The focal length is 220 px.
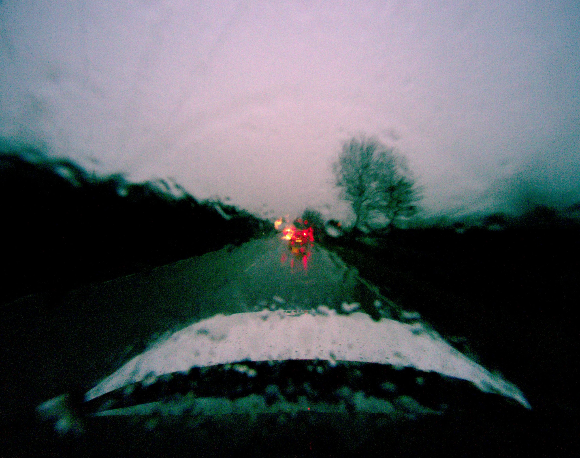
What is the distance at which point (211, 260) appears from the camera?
11.2m

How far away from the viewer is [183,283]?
244 inches

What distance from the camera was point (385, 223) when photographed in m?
18.2

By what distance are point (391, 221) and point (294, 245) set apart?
27.5 ft

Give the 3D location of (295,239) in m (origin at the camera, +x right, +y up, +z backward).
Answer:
(0.16, -1.02, -18.64)

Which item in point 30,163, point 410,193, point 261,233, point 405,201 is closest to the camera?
point 30,163

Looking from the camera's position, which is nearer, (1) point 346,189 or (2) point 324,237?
(1) point 346,189

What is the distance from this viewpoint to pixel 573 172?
208 inches

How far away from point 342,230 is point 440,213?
22.5m

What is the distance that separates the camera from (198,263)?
10.0m

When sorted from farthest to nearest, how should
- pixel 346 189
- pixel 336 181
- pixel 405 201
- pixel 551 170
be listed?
pixel 336 181 → pixel 346 189 → pixel 405 201 → pixel 551 170

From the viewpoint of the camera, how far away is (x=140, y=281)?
21.6 ft

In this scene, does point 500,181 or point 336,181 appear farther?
point 336,181

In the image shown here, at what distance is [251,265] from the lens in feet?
30.4

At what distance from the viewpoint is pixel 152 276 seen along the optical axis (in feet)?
24.8

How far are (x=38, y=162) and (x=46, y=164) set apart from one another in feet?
1.19

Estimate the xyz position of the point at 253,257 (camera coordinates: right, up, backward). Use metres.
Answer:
(-2.19, -1.60, -11.74)

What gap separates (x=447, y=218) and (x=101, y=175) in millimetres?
18719

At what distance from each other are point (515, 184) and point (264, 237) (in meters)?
41.6

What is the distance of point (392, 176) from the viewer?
58.7ft

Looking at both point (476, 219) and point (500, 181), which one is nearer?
point (500, 181)

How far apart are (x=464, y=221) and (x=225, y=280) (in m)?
9.89

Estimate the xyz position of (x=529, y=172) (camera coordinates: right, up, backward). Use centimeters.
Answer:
(625, 144, -575)
